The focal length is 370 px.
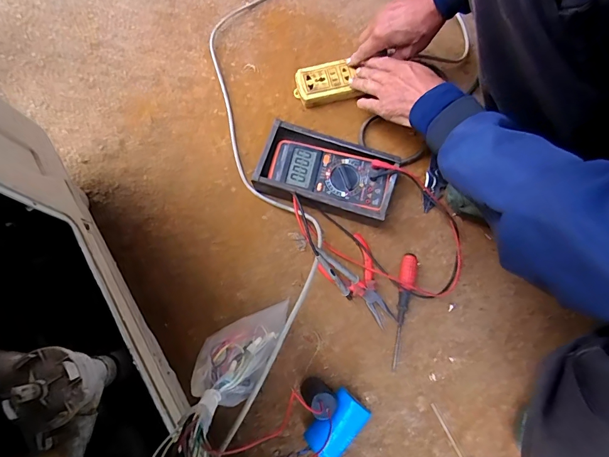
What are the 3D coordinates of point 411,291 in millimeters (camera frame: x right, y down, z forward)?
(160, 94, 553)

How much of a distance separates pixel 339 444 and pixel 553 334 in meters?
0.362

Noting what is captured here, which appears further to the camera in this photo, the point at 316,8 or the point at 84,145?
the point at 316,8

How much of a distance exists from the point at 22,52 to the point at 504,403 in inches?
40.77

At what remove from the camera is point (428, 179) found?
0.614 metres

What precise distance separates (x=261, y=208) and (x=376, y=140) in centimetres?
23.0

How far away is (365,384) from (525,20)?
473mm

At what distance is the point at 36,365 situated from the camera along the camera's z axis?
12.49 inches

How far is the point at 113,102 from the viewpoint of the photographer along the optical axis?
26.37 inches

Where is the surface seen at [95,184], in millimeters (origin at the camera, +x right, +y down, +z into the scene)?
(-349, -73, 619)

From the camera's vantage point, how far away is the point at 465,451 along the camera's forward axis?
526 millimetres

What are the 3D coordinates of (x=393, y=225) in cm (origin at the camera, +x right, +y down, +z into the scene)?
(14.4, -0.6, 60.2)

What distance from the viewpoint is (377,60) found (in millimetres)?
583

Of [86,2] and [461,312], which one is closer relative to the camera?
[461,312]

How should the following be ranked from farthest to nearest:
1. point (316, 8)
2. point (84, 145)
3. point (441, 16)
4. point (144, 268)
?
point (316, 8), point (84, 145), point (144, 268), point (441, 16)

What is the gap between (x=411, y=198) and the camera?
618 mm

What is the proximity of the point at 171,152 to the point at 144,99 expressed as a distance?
122 mm

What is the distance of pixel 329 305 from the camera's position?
0.570m

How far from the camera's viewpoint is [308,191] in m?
0.563

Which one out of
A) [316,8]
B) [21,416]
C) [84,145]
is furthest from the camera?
[316,8]

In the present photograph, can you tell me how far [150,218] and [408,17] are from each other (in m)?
0.498

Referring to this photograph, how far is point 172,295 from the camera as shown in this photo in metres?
0.570
